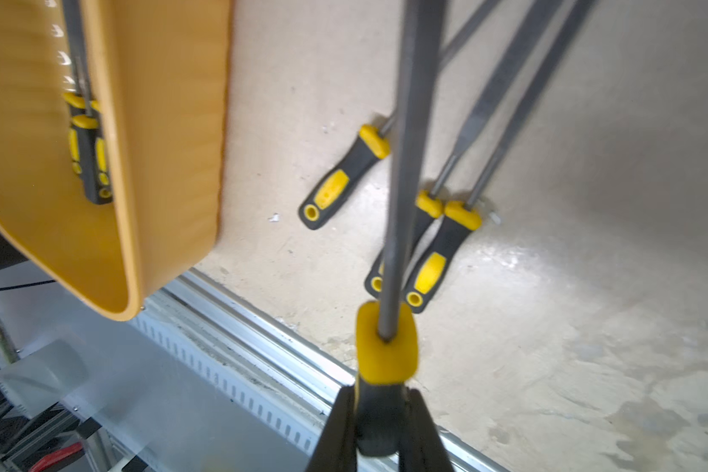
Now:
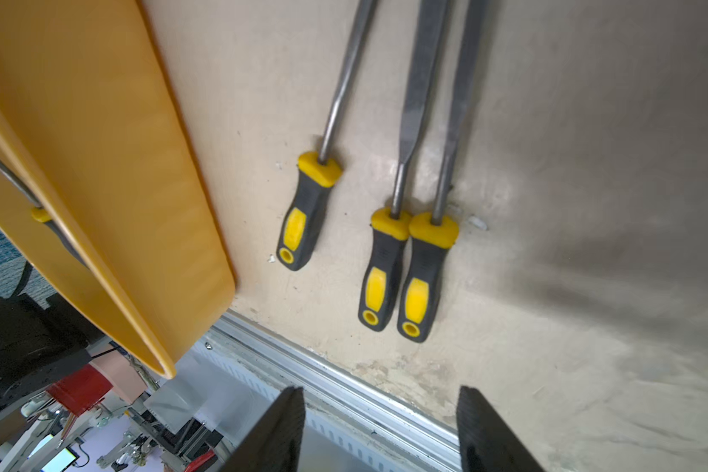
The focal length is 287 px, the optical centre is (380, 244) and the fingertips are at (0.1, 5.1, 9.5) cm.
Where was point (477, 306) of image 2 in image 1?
[472, 288]
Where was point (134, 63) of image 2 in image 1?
out of view
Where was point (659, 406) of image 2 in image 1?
[585, 382]
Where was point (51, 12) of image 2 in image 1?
out of view
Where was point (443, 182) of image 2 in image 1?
[484, 177]
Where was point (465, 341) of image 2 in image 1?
[450, 320]
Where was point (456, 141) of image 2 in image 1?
[505, 149]
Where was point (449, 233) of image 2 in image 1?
[477, 219]
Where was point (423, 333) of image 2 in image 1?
[423, 304]
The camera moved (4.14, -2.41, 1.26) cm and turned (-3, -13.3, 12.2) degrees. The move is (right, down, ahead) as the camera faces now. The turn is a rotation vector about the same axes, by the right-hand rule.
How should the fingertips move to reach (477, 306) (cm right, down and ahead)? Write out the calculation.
In image 1: (472, 288)
Lens distortion: small
Without the rotation = (472, 288) rotated by (3, 13.3, -12.2) degrees = (559, 247)
Parallax in x = 559 - 477 = 82 px
Pixels from centre = 559 - 380 = 179 px
Depth = (focal length · move right - pixels from centre · move ahead) / parallax = (287 · 4.14 - 179 · 1.26) / 82 = (1188.18 - 225.54) / 82 = 962.64 / 82 = 11.7 cm
Right of the camera = (x - centre x) · depth / focal length = (477 - 380) · 11.7 / 287 = 4.0 cm
Down from the camera = (y - centre y) · depth / focal length = (306 - 244) · 11.7 / 287 = 2.5 cm
From the fingertips = (right, down, depth) - fingertips = (4.0, 2.5, 11.7) - (0.1, 5.1, 9.5) = (3.9, -2.6, 2.2) cm
Is that point where the fingertips would close? no
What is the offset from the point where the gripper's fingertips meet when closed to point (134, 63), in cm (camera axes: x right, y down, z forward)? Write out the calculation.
In image 1: out of view, so can't triangulate
Estimated depth ≈ 11.9 cm
Right of the camera ≈ -10.3 cm
Down from the camera ≈ -7.0 cm
From the fingertips = (right, down, depth) - fingertips = (-10.3, -7.0, 11.9) - (0.1, 5.1, 9.5) = (-10.4, -12.1, 2.4) cm
Is that point where the fingertips would close? no
